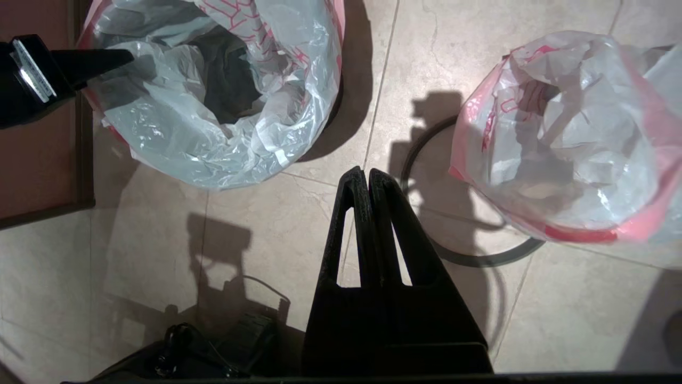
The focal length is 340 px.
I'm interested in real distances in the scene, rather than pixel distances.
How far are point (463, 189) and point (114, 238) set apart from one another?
77.5cm

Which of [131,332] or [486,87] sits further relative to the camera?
[131,332]

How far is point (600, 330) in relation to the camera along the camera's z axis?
1.800 feet

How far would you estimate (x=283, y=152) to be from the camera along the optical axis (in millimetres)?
354

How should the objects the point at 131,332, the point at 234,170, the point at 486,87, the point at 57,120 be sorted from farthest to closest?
the point at 131,332 > the point at 57,120 > the point at 486,87 > the point at 234,170

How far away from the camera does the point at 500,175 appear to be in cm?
42.9

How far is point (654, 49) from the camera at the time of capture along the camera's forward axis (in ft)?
1.483

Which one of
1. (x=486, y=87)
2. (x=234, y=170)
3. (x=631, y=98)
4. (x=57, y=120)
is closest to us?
(x=631, y=98)

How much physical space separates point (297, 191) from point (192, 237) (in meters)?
0.272

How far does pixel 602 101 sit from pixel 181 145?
40.1cm

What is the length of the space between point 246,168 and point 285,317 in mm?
443

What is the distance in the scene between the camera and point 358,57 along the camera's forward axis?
56.8cm

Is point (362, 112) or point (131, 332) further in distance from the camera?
point (131, 332)

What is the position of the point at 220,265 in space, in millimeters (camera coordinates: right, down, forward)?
(-258, 160, 727)

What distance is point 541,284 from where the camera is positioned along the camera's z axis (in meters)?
0.559

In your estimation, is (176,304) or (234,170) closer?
(234,170)

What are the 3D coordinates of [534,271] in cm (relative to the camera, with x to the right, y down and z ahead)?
(31.5, 13.2, 55.8)

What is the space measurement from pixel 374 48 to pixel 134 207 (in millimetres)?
617

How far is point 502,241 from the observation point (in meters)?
0.562

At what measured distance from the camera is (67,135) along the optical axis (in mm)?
708

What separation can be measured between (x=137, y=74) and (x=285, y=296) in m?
0.475

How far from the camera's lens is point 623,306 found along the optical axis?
0.534m

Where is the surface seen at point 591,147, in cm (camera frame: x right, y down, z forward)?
(18.3, -3.2, 24.9)
